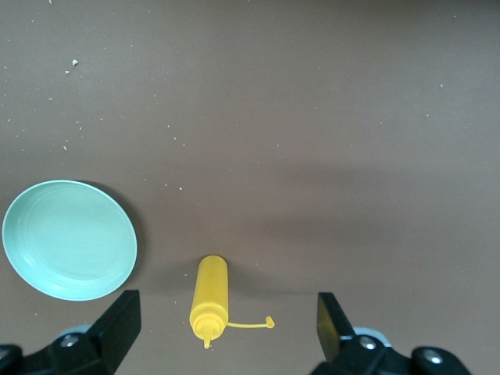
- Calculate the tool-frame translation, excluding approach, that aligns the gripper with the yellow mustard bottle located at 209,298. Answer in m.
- Move the gripper 0.041 m to the left and 0.102 m down.
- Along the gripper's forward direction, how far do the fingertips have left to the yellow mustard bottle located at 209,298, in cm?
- 20.6 cm.
